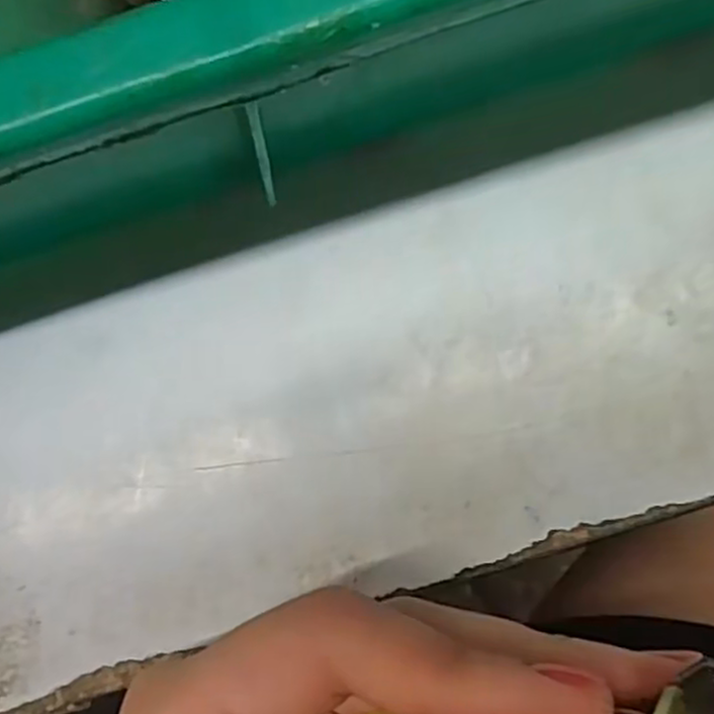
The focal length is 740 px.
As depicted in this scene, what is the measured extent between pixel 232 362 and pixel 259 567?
49mm

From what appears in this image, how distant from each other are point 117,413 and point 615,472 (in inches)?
4.59

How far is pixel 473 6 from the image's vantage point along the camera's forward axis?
0.361 ft

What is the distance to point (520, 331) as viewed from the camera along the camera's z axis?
0.584 ft

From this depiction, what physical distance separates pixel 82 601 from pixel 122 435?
4.1 cm

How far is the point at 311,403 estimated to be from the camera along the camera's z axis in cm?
17.5

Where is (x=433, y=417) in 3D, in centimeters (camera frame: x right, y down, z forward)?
(1.7, 1.5, 17.5)

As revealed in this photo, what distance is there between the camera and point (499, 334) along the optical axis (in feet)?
0.584

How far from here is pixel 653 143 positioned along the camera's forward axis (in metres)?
0.186

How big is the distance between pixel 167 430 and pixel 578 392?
96 millimetres

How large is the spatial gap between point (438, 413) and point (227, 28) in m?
0.099

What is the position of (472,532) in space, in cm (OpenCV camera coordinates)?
(2.6, 4.0, 17.1)

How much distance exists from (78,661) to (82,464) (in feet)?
0.154

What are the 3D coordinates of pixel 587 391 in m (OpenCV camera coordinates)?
(0.051, 0.009, 0.176)

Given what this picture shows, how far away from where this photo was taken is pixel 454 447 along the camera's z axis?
0.571 ft

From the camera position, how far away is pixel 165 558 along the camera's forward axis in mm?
168

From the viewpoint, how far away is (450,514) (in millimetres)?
171

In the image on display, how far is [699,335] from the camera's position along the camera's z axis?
0.178 metres
